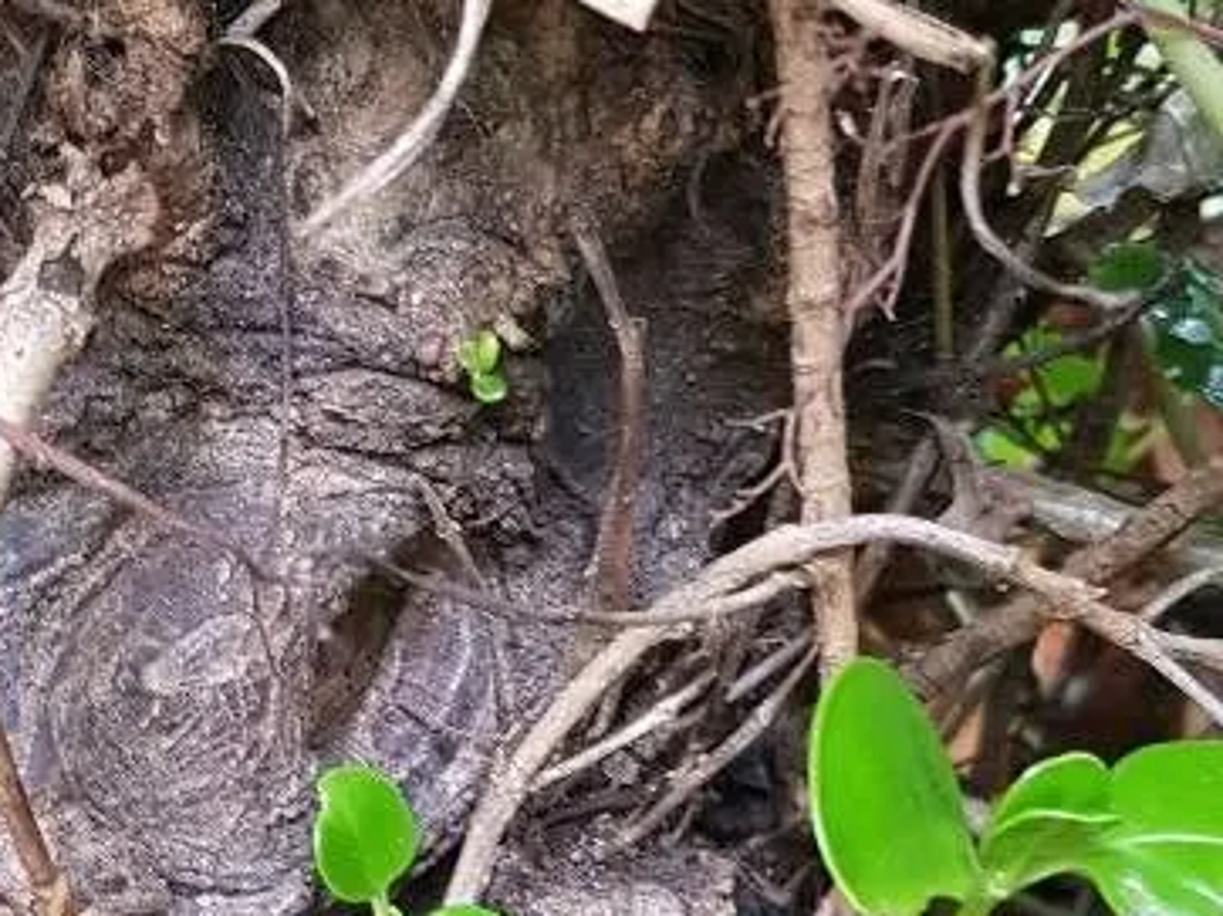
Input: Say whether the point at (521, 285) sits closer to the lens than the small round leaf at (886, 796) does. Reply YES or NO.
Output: NO
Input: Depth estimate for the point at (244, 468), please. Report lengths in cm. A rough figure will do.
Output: It's 37 cm away.
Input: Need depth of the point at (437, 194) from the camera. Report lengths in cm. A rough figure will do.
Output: Close to 37 cm.
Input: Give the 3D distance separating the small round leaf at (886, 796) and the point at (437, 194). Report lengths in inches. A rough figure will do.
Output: It's about 4 in.
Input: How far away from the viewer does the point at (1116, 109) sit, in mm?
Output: Maybe 386 mm.
